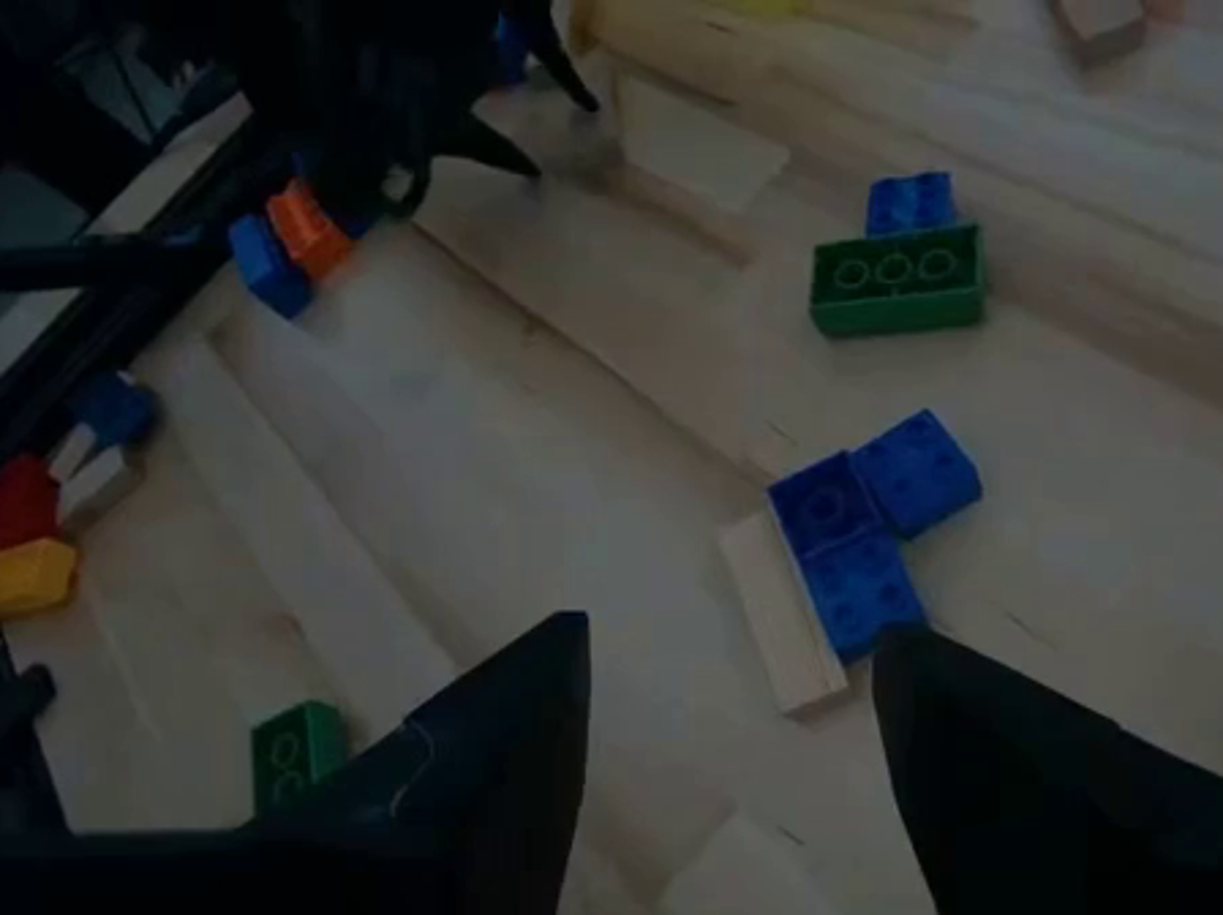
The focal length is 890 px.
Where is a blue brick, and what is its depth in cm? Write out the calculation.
Position in the image: (913, 467)
Endpoints: (892, 430), (943, 518)
Size in pixels = √((943 − 892)² + (518 − 430)²) = 102 px
Real size ≈ 3.5 cm
Distance from the camera = focal length × real size / size in pixels = 890 × 3.5 / 102 = 30.5 cm
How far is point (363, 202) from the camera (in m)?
0.435
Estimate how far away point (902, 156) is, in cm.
38.8
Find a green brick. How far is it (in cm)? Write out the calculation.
Position in the image: (897, 284)
Endpoints: (814, 293), (982, 273)
Size in pixels = √((982 − 814)² + (293 − 273)²) = 169 px
Real size ≈ 6.3 cm
Distance from the camera = focal length × real size / size in pixels = 890 × 6.3 / 169 = 33.2 cm
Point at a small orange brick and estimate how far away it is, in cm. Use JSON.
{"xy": [314, 243], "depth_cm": 51.1}
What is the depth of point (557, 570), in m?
0.369
